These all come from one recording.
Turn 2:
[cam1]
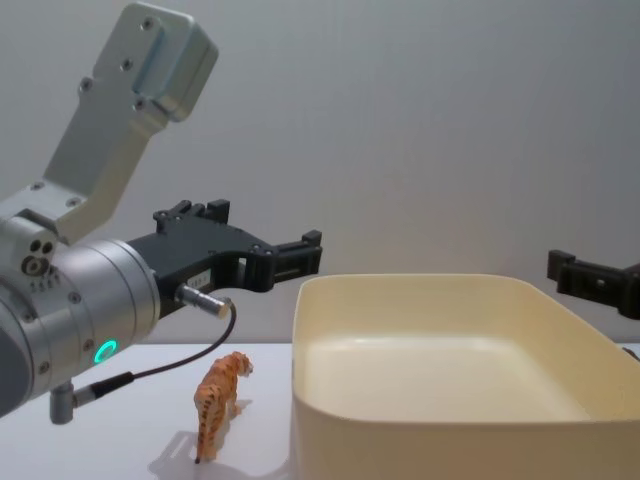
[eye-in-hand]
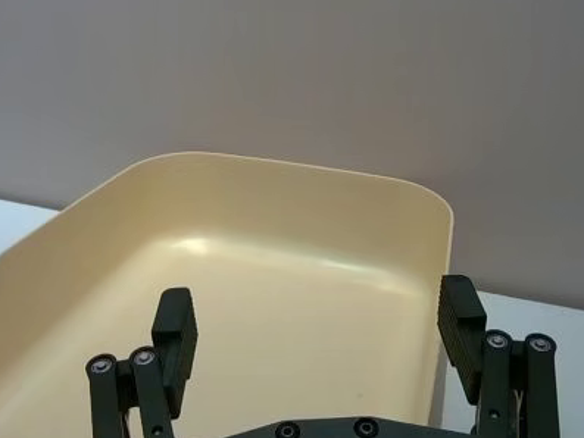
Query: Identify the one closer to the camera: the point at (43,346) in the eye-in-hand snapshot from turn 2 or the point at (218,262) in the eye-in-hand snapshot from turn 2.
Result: point at (43,346) in the eye-in-hand snapshot from turn 2
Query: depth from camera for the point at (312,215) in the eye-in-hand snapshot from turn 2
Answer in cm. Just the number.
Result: 44.8
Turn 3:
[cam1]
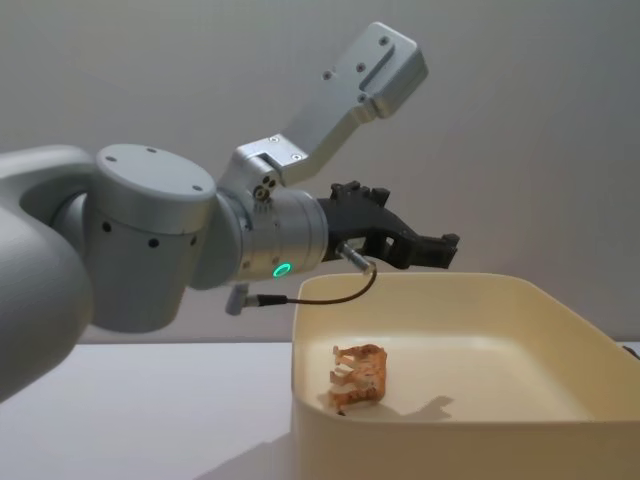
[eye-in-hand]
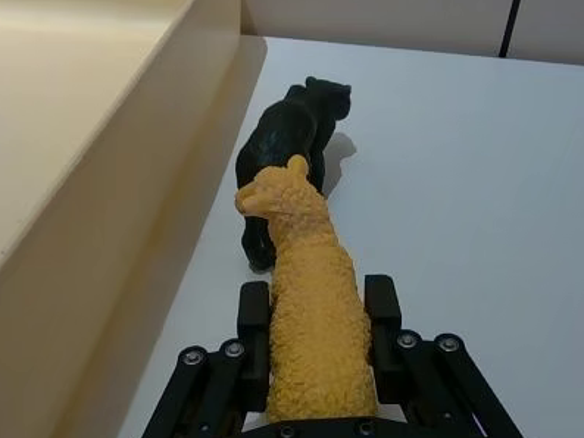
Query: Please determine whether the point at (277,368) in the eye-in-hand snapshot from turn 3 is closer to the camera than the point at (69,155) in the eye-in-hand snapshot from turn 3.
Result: Yes
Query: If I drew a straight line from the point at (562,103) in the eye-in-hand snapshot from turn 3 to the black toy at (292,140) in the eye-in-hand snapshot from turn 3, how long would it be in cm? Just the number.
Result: 18.7
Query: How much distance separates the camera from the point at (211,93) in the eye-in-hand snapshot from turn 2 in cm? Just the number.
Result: 44.5
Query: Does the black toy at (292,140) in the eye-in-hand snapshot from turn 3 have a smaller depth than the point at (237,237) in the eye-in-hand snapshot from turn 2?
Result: Yes
